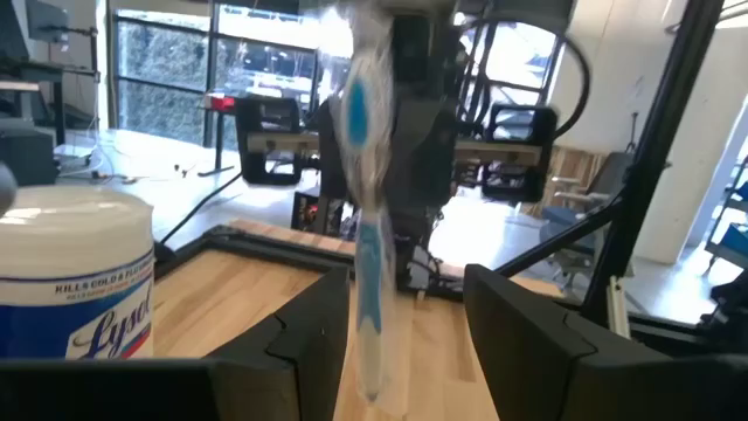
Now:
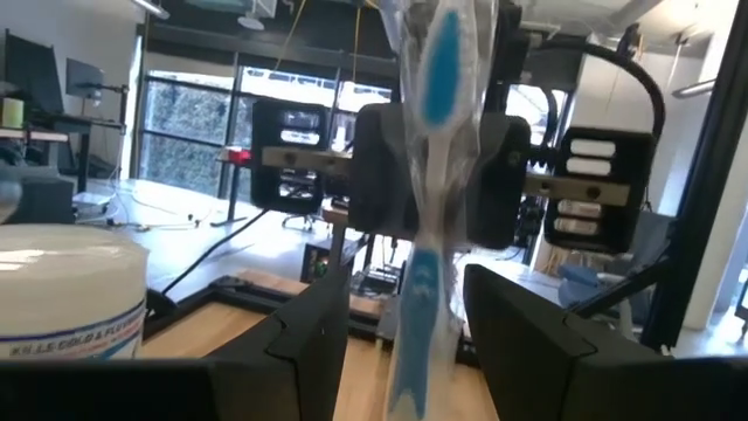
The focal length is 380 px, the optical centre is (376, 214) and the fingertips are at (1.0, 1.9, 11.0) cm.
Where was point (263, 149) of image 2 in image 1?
[247, 136]
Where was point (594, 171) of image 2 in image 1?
[516, 136]
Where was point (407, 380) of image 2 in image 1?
[366, 309]
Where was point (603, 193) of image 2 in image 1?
[520, 157]
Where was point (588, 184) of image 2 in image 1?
[508, 150]
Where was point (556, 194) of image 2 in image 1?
[484, 159]
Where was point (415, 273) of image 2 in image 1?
[362, 237]
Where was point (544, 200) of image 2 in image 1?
[478, 162]
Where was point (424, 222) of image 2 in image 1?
[362, 205]
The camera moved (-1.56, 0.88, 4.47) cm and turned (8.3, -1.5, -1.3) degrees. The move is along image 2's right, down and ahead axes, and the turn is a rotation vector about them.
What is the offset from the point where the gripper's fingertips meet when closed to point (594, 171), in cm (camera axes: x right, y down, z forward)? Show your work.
In image 1: (516, 136)
Lens distortion: small
Corrected for the turn = (516, 136) rotated by (-8.3, 1.5, 1.3) degrees = (526, 195)
Disparity in x = 526 - 594 = -68 px
Pixels from centre = 526 - 376 = 150 px
Depth = (focal length × move right - pixels from centre × move ahead) / disparity = (380 × (-1.56) - 150 × 4.47) / (-68) = (-592.8 - 670.5) / (-68) = -1263.3 / (-68) = 18.6 cm
Right of the camera = (x - centre x) × depth / focal length = (594 - 376) × 18.6 / 380 = 10.7 cm
Down from the camera = (y - centre y) × depth / focal length = (171 - 214) × 18.6 / 380 = -2.1 cm
From the fingertips = (right, down, depth) - fingertips = (10.7, -2.1, 18.6) - (1.0, 1.9, 11.0) = (9.7, -4.0, 7.6) cm
Between the fingers? no
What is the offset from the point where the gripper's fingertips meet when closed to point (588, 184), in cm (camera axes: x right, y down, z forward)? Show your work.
In image 1: (508, 150)
Lens distortion: small
Corrected for the turn = (508, 150) rotated by (-8.3, 1.5, 1.3) degrees = (518, 208)
Disparity in x = 518 - 588 = -70 px
Pixels from centre = 518 - 376 = 142 px
Depth = (focal length × move right - pixels from centre × move ahead) / disparity = (380 × (-1.56) - 142 × 4.47) / (-70) = (-592.8 - 634.74) / (-70) = -1227.54 / (-70) = 17.5 cm
Right of the camera = (x - centre x) × depth / focal length = (588 - 376) × 17.5 / 380 = 9.8 cm
Down from the camera = (y - centre y) × depth / focal length = (184 - 214) × 17.5 / 380 = -1.4 cm
From the fingertips = (right, down, depth) - fingertips = (9.8, -1.4, 17.5) - (1.0, 1.9, 11.0) = (8.8, -3.3, 6.5) cm
Between the fingers? no
